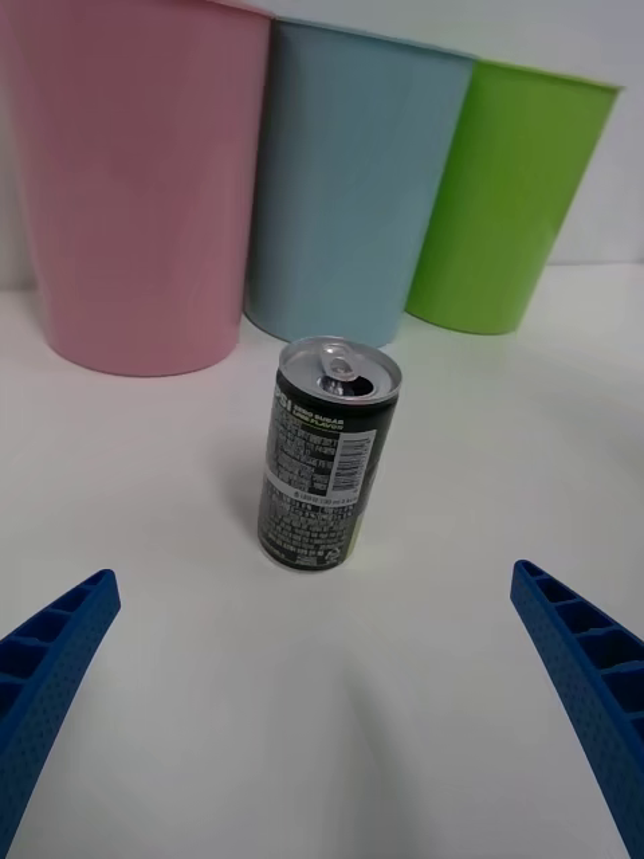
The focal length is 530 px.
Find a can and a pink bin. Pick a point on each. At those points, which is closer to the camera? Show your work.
Can: pixel (332, 416), depth ≈ 20.5 cm
Pink bin: pixel (137, 156), depth ≈ 29.5 cm
Depths: 20.5 < 29.5
Answer: can
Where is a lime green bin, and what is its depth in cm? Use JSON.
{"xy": [515, 159], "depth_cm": 43.8}
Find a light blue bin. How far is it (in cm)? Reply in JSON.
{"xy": [352, 156], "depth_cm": 36.3}
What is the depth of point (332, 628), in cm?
23.5
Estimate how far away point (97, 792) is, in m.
0.173
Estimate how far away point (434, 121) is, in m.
0.364
